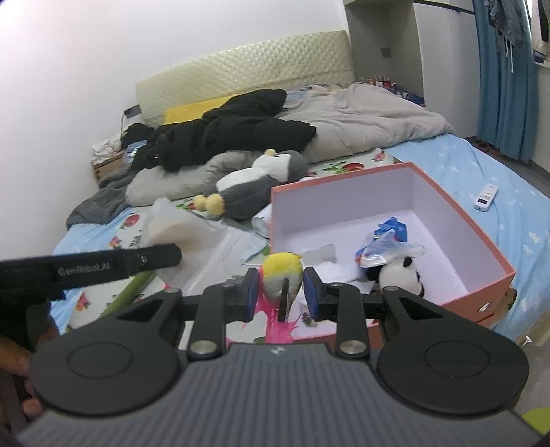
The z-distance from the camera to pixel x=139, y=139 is 1.8 m.
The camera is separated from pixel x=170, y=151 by 0.8 m.
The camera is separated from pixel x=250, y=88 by 1.9 m.
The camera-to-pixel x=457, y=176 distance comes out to 0.6 m.
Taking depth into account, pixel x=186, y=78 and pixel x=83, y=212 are 1.4 m apart.
